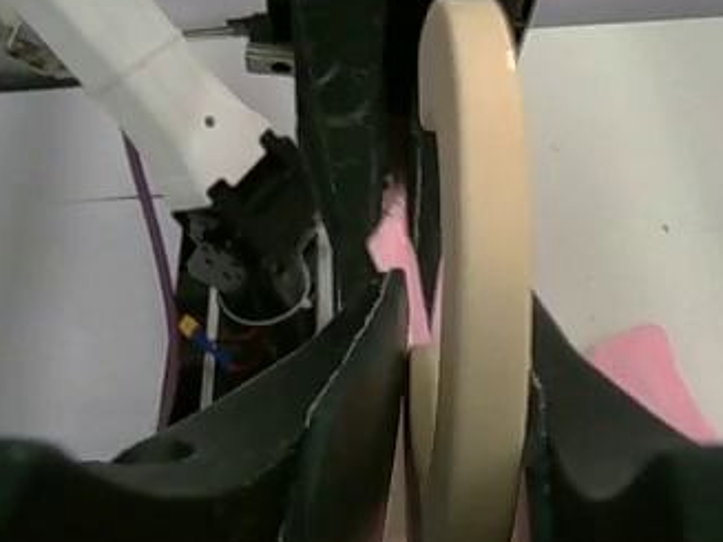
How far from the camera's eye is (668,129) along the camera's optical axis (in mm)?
714

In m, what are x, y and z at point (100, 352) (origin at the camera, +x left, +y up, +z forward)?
(0.181, -0.056, 0.647)

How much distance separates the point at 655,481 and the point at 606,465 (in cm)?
3.1

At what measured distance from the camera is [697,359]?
23.14 inches

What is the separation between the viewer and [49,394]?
2.072ft

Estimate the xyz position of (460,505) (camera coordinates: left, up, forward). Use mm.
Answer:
(-11, -26, 97)

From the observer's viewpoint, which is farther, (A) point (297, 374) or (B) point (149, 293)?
(B) point (149, 293)

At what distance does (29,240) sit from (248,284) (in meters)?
0.239

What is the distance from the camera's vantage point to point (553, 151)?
712 millimetres

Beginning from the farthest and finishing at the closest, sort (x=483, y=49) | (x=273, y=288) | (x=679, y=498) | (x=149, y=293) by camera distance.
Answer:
(x=149, y=293)
(x=273, y=288)
(x=483, y=49)
(x=679, y=498)

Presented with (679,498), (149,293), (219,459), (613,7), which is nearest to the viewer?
(679,498)

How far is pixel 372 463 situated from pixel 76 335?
0.574 metres

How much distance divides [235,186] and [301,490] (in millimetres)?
451

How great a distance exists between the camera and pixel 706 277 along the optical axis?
0.625 meters

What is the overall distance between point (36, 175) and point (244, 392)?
70.9 cm

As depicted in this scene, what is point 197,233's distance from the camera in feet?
1.791

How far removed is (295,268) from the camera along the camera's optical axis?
1.942ft

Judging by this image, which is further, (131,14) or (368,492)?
(131,14)

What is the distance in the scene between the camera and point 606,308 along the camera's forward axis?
0.620m

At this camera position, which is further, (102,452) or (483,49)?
(102,452)

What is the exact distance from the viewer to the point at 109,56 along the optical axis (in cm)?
47.8

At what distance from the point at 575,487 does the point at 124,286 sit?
0.642 m

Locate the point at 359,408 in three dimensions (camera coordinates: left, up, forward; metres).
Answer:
(0.000, -0.017, 0.110)
